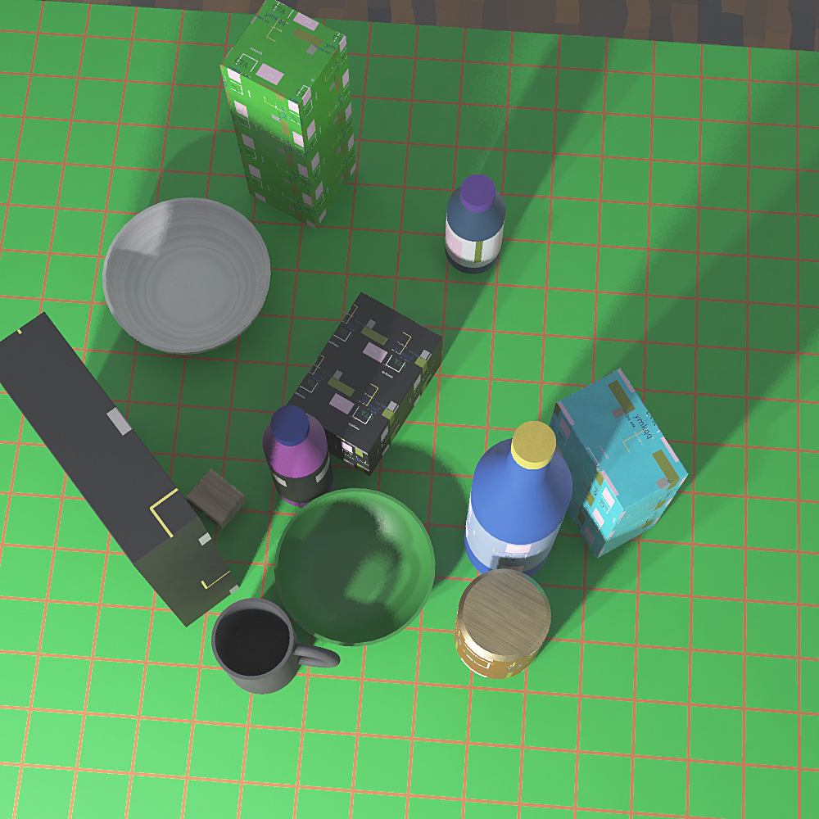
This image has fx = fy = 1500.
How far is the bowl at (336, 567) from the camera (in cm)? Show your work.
Physical size ~ 13.6 cm
Edge pixels: (274, 567), (434, 567)
Size in pixels = 434 - 274 = 160 px
Distance = focal length * physical size / size in pixels = 1500 * 13.6 / 160 = 127.5 cm
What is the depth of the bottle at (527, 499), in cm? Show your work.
Physical size ~ 7.3 cm
Edge pixels: (471, 491), (568, 506)
Size in pixels = sqrt((568 - 471)**2 + (506 - 491)**2) = 98 px
Distance = focal length * physical size / size in pixels = 1500 * 7.3 / 98 = 111.7 cm
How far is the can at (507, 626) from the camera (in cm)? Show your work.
Physical size ~ 7.2 cm
Edge pixels: (460, 603), (542, 644)
Size in pixels = sqrt((542 - 460)**2 + (644 - 603)**2) = 92 px
Distance = focal length * physical size / size in pixels = 1500 * 7.2 / 92 = 117.4 cm
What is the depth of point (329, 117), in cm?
127.5
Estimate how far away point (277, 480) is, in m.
1.266
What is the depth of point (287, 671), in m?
1.230
